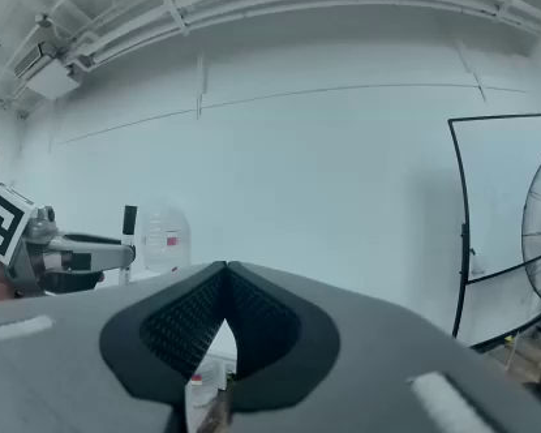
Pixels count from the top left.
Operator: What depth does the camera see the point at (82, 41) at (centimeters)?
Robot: It's about 87.5 centimeters away.
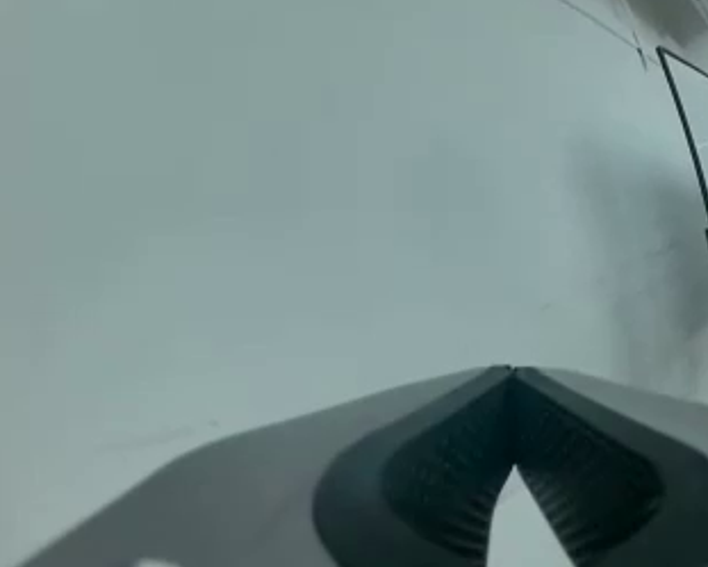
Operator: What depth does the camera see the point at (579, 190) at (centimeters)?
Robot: It's about 74.8 centimeters away.
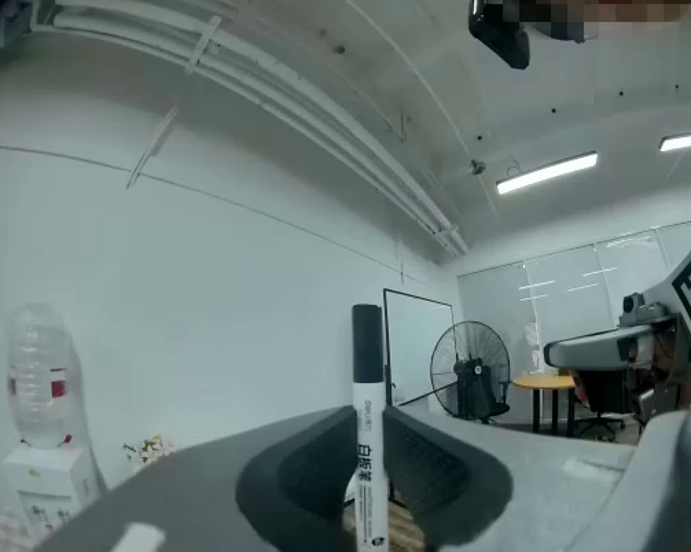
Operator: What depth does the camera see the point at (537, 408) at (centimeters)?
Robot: It's about 140.3 centimeters away.
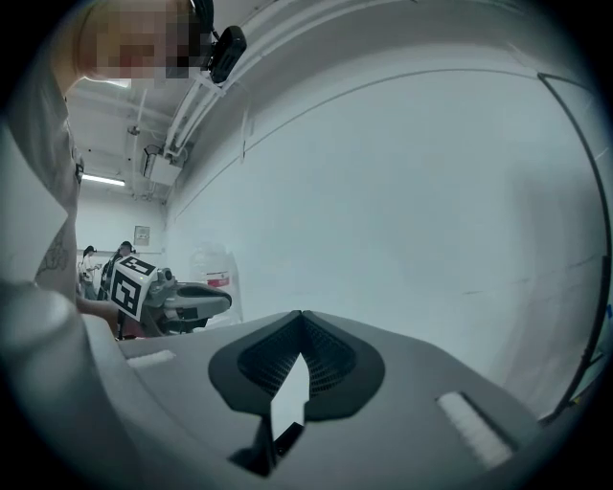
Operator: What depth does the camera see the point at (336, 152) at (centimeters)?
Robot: It's about 59.9 centimeters away.
